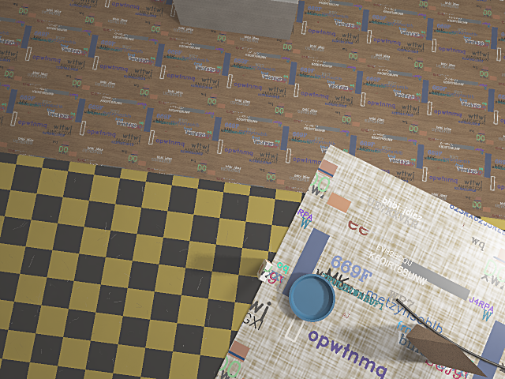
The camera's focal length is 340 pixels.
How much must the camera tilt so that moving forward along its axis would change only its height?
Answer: 7°
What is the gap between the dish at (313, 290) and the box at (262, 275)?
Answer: 3.9 centimeters
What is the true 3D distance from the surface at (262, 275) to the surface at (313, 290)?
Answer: 9.1 centimeters
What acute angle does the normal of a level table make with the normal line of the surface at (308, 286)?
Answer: 0°
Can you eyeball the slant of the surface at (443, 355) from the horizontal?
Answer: 75°
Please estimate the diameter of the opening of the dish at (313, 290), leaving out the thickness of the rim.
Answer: 5.5 centimeters
